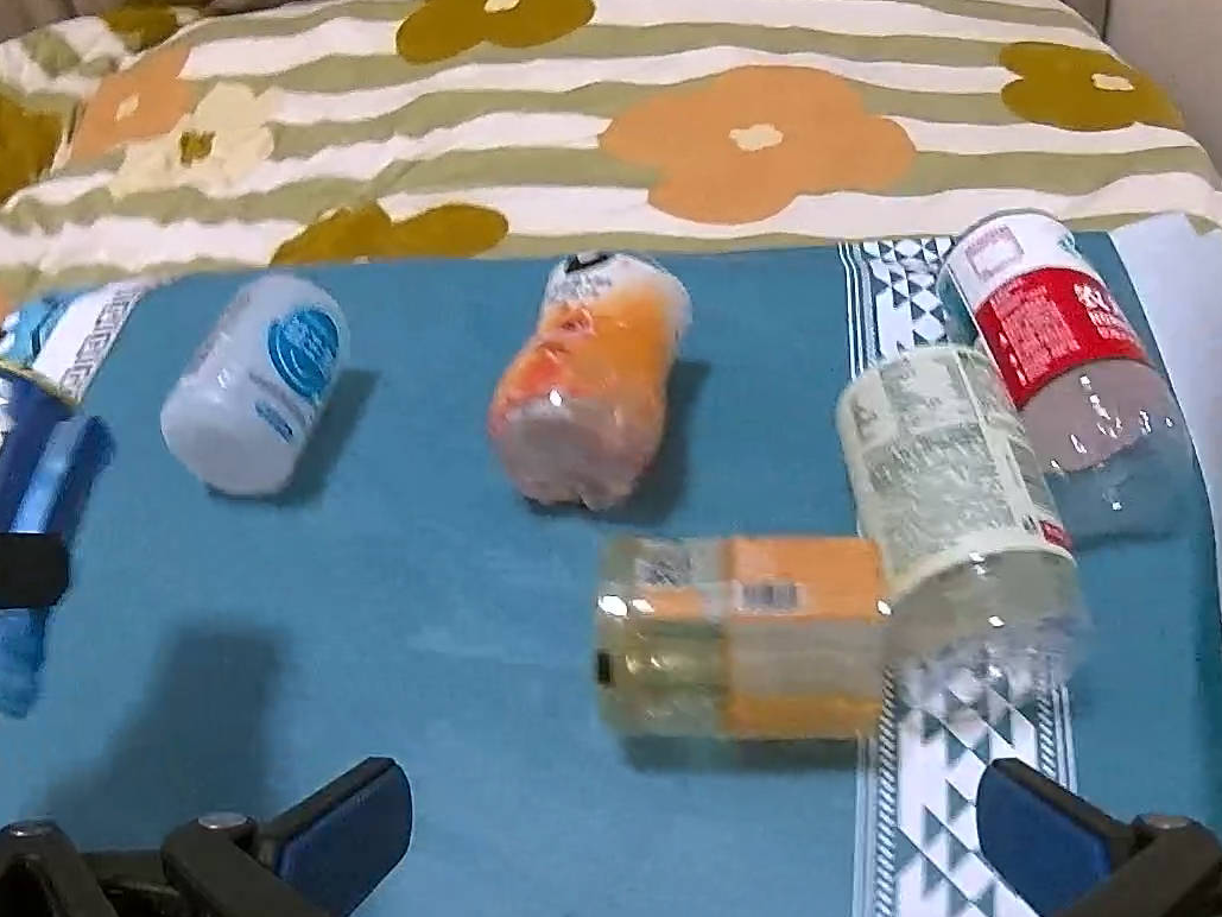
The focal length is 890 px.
the orange-printed bottle located at (577, 413) tip-to-tip length (millimetres):
94
the orange-printed bottle located at (577, 413)_width (millimetres):
52
